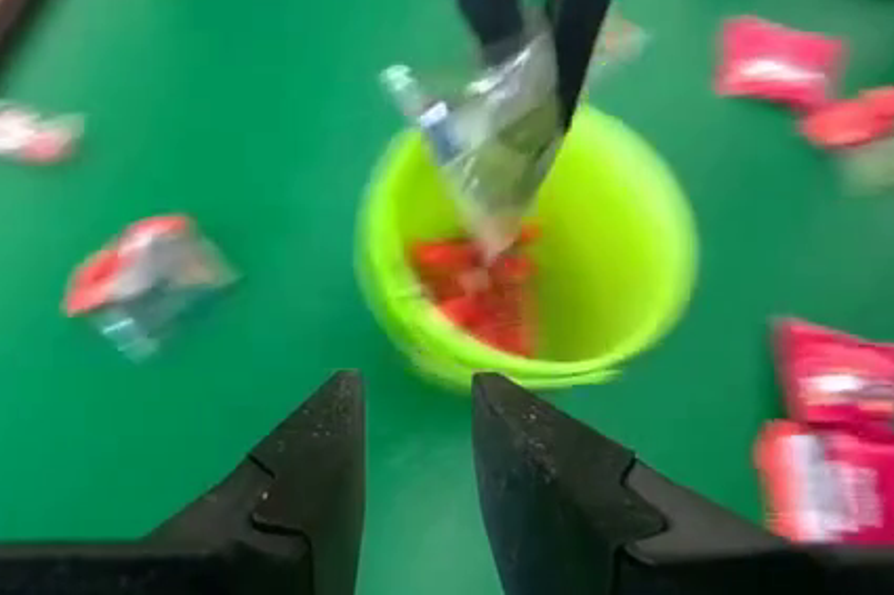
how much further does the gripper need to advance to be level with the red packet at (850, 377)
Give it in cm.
About 26.6cm
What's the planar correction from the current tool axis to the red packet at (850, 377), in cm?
Right by 28.4cm / down by 13.7cm
